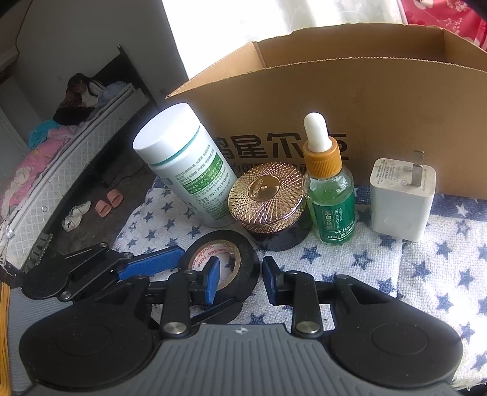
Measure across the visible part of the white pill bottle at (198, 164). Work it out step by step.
True size ≈ 4.7 cm
Edge pixels: (168, 187), (219, 149)
Size in pixels = sqrt((219 - 168)^2 + (187 - 149)^2) = 64 px
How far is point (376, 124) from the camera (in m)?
0.12
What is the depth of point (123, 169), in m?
1.63
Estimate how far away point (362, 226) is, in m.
0.15
